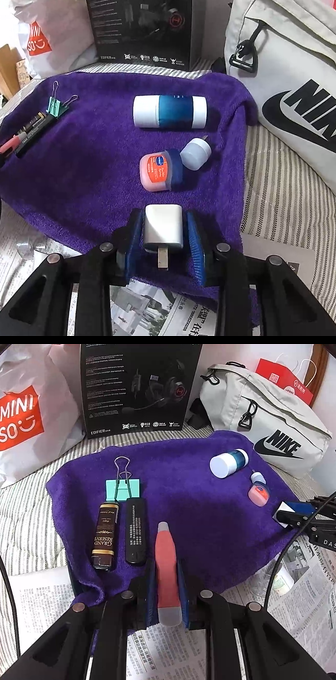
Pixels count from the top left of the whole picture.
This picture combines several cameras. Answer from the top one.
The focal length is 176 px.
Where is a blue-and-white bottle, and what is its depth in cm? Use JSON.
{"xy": [170, 111], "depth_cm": 16.9}
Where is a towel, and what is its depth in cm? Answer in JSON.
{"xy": [92, 179], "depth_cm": 16.2}
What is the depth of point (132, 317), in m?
0.10
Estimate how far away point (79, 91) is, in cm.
24.1
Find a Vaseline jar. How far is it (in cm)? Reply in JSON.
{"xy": [158, 168], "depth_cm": 14.3}
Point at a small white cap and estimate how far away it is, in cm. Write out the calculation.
Location: (195, 154)
Edges: (186, 144), (204, 163)
Span in pixels = √((204 - 186)² + (163 - 144)²) = 26 px
Actual span ≈ 2.3 cm
Depth = focal length · actual span / span in pixels = 176 · 2.3 / 26 = 15.6 cm
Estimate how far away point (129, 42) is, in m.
0.27
